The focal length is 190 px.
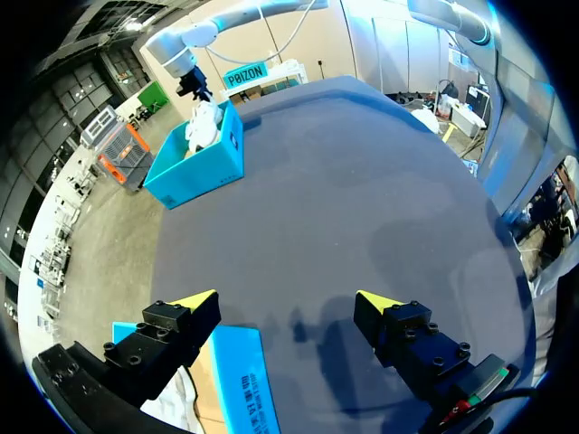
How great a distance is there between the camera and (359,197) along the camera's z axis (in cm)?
40.3

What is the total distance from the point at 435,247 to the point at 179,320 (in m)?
0.410

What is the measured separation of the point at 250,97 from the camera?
153.7 cm

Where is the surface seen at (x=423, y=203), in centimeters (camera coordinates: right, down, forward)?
(30.3, -3.9, 34.7)

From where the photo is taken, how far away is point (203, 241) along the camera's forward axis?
459 mm

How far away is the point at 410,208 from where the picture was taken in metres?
0.352

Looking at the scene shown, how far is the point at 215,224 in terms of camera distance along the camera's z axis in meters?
0.476

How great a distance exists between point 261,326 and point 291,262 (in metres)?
0.139

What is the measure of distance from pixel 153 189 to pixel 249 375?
560 millimetres

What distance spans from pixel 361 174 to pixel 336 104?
0.420 meters

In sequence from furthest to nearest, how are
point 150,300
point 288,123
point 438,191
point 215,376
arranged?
point 288,123 > point 150,300 > point 438,191 > point 215,376

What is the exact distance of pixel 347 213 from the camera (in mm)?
389

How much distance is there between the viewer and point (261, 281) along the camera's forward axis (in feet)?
1.192

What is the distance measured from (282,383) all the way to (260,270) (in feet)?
0.757

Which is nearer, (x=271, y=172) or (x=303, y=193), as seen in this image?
(x=303, y=193)

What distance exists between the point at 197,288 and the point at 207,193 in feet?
0.982

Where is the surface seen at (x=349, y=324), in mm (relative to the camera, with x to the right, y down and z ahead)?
(104, 173, 278)

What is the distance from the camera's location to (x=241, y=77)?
134.9 cm

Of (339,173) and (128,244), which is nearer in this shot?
(339,173)

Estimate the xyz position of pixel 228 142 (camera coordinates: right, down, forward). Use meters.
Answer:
(-0.166, -0.222, 0.485)

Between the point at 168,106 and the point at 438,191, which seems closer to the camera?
the point at 438,191

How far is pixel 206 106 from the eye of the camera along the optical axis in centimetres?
49.1

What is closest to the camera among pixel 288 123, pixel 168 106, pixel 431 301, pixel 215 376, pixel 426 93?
pixel 215 376
